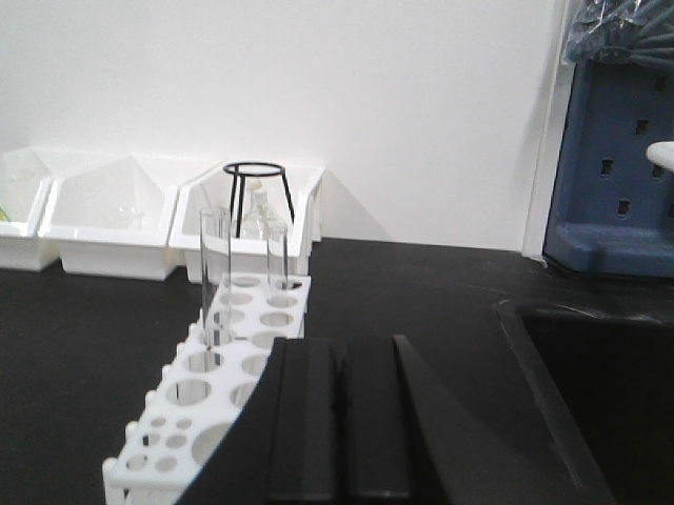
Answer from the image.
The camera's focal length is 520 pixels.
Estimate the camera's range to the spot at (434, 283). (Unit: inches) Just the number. 26.7
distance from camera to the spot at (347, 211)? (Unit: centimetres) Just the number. 82.4
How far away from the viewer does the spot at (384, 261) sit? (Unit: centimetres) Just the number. 74.8
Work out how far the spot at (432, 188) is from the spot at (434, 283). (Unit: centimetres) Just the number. 18.2
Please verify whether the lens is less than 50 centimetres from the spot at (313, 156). No.
